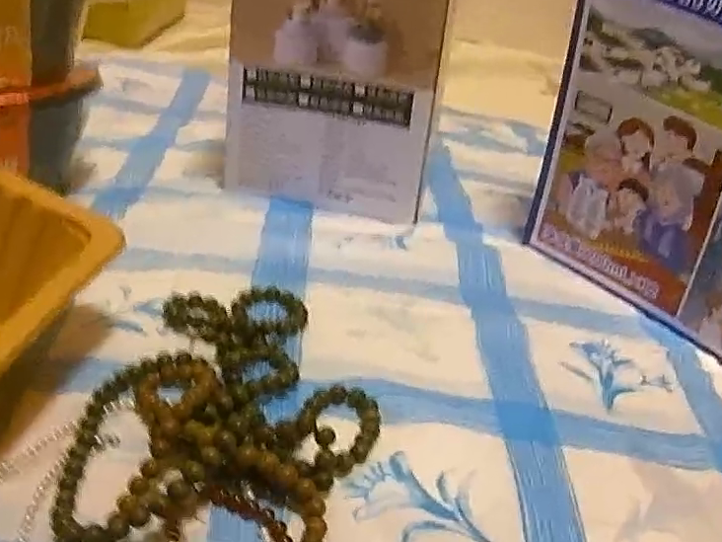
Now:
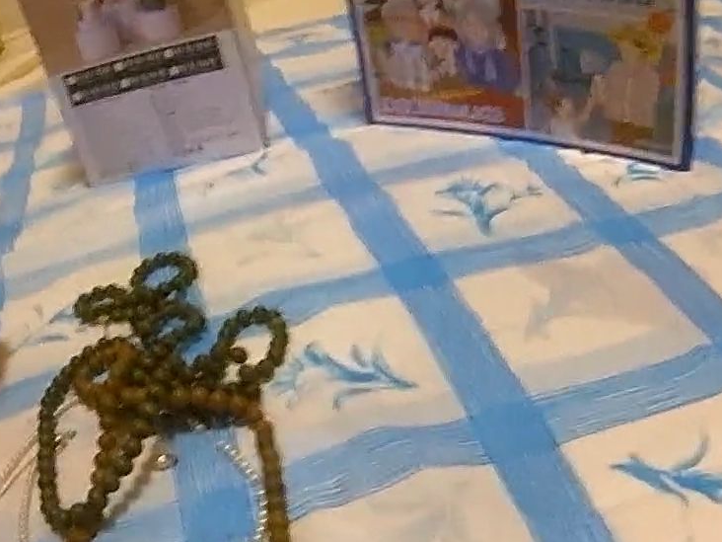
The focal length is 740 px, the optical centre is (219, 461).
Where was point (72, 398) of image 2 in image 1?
[127, 401]
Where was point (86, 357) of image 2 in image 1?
[160, 364]
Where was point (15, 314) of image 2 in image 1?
[101, 285]
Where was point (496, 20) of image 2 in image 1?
[693, 198]
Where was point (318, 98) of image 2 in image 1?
[479, 196]
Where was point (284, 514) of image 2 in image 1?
out of view
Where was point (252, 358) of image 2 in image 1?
[337, 445]
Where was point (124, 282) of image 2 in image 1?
[226, 302]
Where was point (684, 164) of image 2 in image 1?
out of view
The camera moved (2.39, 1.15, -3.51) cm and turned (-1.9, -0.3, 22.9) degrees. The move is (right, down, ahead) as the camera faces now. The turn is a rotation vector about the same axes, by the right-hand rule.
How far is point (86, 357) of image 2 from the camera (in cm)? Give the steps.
In image 1: (160, 364)
Lens distortion: small
With the camera's turn undone = (160, 364) rotated by (1.9, 0.3, -22.9) degrees = (125, 370)
Parallax in x = 125 - 86 = 39 px
Pixels from centre = 125 - 219 = -94 px
Depth = (focal length * move right - pixels from centre * move ahead) / parallax = (740 * 2.39 - (-94) * (-3.51)) / 39 = (1768.6 - 329.94) / 39 = 1438.66 / 39 = 36.9 cm
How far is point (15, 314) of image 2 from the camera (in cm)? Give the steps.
In image 1: (101, 285)
Lens distortion: too large to triangulate
Depth by eye ~ 42.0 cm
